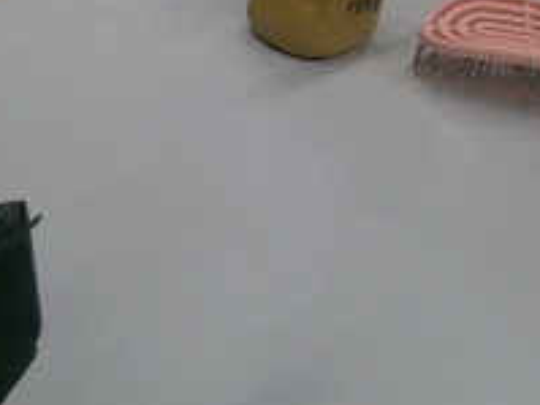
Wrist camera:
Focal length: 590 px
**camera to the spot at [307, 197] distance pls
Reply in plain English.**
The distance between the lens and the spot at [307, 197] is 9.9in.

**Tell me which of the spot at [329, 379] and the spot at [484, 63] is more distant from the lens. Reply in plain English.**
Ranking the spot at [329, 379] and the spot at [484, 63] by depth, the farther comes out as the spot at [484, 63].

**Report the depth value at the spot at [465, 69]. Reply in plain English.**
Relative to the camera, the spot at [465, 69] sits at a depth of 14.0in.

